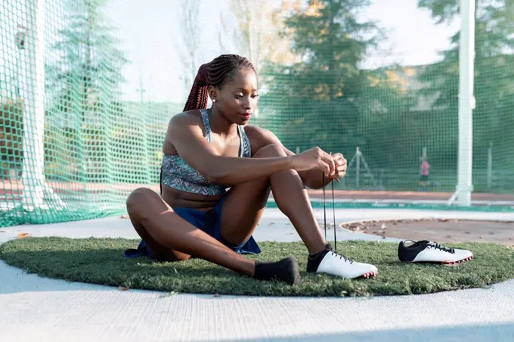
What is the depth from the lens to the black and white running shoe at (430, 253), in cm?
274.8
